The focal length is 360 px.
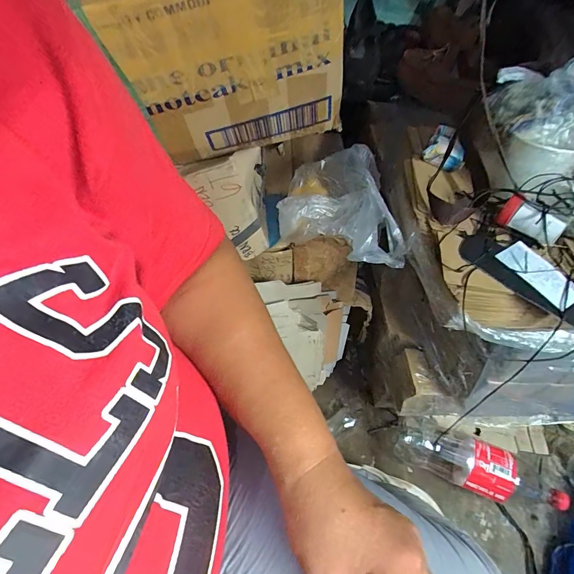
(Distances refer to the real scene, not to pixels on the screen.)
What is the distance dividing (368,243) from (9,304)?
15.17 inches

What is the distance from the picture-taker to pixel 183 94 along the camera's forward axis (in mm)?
387

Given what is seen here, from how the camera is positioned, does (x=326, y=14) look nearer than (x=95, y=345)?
No

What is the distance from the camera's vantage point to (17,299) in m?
0.13

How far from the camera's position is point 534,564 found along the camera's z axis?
0.62 metres

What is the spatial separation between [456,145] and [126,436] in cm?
53.6

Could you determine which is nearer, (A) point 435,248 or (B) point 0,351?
(B) point 0,351

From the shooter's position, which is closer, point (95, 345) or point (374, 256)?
point (95, 345)

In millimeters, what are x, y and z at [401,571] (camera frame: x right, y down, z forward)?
(63, 157, 198)

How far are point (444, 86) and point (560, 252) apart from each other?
0.38 m

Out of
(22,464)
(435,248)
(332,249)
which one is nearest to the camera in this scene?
(22,464)

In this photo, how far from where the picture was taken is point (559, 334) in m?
0.41

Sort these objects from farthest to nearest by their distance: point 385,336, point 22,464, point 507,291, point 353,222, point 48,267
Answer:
1. point 385,336
2. point 353,222
3. point 507,291
4. point 48,267
5. point 22,464

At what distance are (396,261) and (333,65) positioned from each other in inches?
9.86

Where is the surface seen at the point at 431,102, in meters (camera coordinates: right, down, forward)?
(0.275, -0.349, 0.678)

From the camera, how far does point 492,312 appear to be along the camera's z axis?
41.5cm

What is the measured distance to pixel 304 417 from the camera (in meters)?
0.25

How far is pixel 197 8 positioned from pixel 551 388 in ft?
2.07

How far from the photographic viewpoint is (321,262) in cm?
60.4

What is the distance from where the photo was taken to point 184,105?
39.8 cm

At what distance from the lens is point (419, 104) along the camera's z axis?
70.7 centimetres

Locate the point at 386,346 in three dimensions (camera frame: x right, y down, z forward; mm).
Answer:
(188, 113, 676)

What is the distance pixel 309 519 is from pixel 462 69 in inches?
29.60
